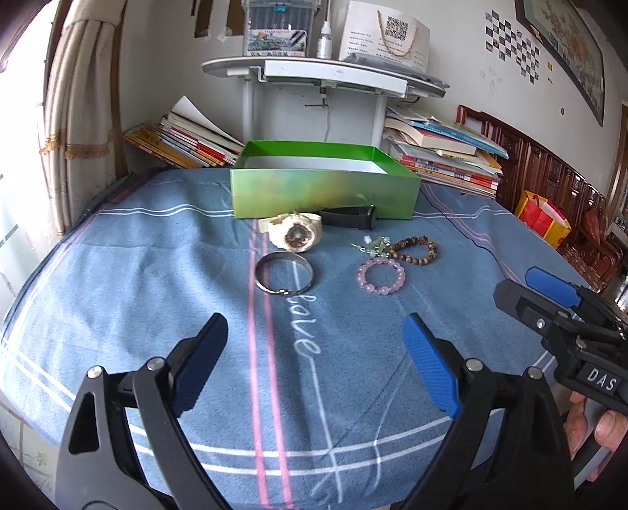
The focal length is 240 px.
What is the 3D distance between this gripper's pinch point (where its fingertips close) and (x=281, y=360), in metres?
0.06

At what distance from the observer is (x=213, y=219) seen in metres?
0.32

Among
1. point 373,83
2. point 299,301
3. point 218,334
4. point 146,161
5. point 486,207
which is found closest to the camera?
point 218,334

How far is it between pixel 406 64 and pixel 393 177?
15.30 inches

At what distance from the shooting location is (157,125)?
424 millimetres

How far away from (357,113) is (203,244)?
57.3cm

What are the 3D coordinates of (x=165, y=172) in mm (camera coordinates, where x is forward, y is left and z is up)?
(463, 343, 178)

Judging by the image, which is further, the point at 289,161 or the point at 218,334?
the point at 289,161

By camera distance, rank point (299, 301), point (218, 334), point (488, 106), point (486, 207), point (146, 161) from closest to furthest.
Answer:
point (218, 334) → point (299, 301) → point (486, 207) → point (146, 161) → point (488, 106)

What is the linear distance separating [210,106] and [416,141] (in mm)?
530

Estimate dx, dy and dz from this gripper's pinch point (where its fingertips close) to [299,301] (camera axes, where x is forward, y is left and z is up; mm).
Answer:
(84, 13, -12)

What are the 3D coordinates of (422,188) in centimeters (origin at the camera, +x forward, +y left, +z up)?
(48.7, -24.0, 13.5)

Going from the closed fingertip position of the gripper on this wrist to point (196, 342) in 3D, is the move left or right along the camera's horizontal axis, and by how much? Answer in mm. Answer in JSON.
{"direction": "left", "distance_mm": 45}

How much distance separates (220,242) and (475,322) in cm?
30.0

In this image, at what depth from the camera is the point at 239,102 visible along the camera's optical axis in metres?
0.54

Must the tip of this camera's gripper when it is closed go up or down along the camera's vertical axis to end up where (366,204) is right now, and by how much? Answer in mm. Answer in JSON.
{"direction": "up", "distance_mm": 99}

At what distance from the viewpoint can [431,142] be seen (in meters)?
0.43

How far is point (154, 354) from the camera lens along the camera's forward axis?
148mm

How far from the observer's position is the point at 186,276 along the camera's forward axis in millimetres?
223

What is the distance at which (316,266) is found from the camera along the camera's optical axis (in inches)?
10.15

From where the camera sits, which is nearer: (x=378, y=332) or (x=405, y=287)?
(x=378, y=332)

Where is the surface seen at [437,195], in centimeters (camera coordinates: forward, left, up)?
(46.9, -27.0, 11.5)

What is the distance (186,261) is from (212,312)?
3.19 inches

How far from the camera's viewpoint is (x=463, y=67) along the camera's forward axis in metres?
0.52

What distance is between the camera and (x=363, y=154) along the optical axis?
1.608ft

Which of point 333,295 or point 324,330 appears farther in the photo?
point 333,295

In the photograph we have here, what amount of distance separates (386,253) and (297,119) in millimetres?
502
